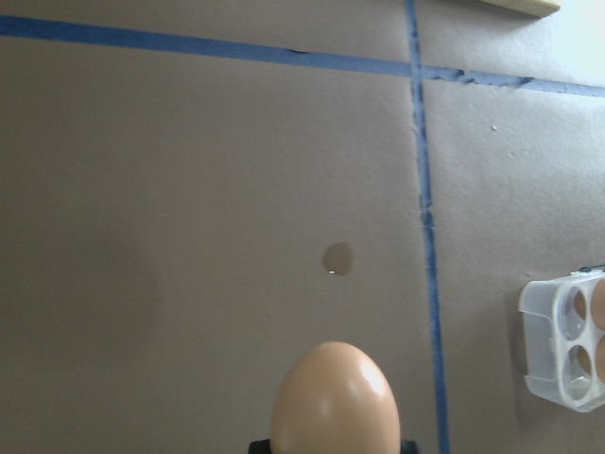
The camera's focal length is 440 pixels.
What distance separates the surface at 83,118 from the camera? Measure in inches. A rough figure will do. 9 in
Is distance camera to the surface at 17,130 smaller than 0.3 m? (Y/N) Y
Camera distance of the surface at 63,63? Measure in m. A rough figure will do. 0.22 m
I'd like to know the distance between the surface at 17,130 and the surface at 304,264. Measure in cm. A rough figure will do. 17 cm
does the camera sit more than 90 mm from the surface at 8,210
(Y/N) Y
